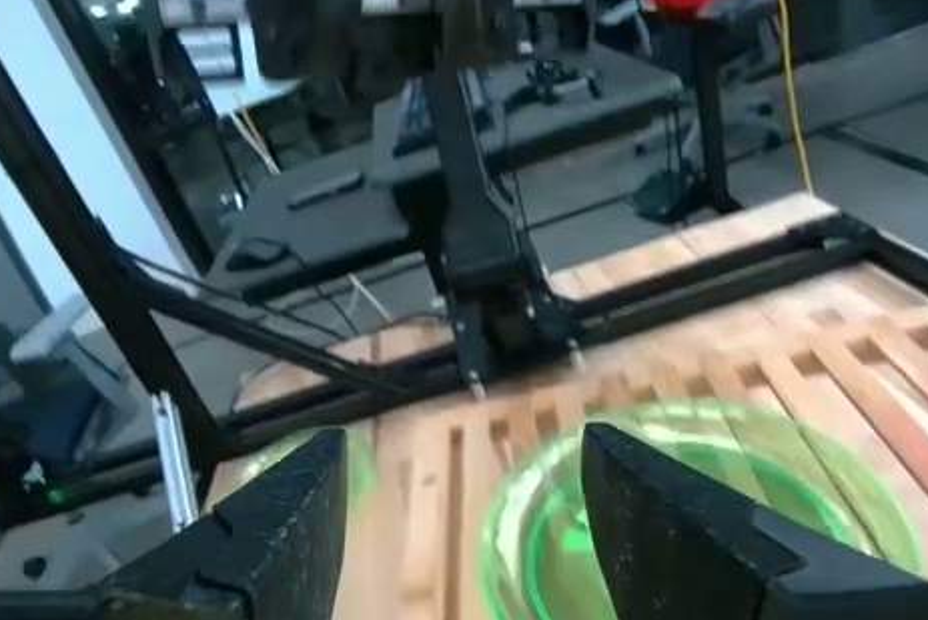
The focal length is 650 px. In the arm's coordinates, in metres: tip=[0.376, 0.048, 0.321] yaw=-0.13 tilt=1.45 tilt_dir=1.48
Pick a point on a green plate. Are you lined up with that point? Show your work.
Green plate: at (570, 592)
Spot straight below the gripper: below the picture
Offset right in the picture ≈ 0.005 m
Offset up in the picture ≈ 0.100 m
Picture right, in the arm's axes = (cos(yaw), sin(yaw)) = (cos(-0.13), sin(-0.13)) = (0.992, -0.130)
Picture up, in the arm's axes = (-sin(yaw), cos(yaw)) = (0.130, 0.992)
Move = offset right × picture right + offset up × picture up = 0.005 × (0.992, -0.130) + 0.100 × (0.130, 0.992) = (0.018, 0.099) m
Target = tip + move = (0.376, 0.048) + (0.018, 0.099) = (0.394, 0.147) m
Distance to move = √(0.018² + 0.099²) = 0.101 m
Lined up (within 0.02 m)? 0.101 ≥ 0.02, so no
